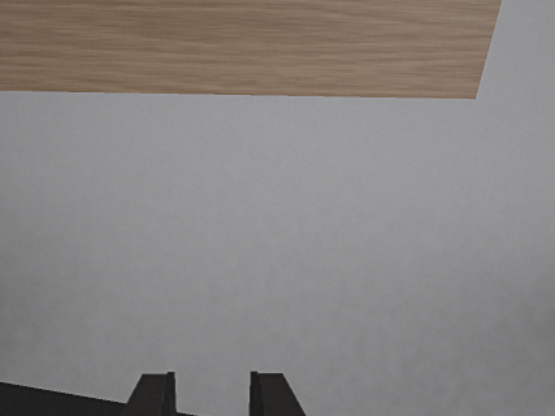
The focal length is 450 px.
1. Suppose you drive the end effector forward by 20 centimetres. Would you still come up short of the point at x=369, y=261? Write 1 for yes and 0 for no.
0
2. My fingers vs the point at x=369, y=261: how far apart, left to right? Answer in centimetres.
It's 8.6 centimetres right.
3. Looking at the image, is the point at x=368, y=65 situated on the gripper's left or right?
Hmm, right.
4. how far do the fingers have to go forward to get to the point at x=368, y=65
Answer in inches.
Around 5.3 inches forward.
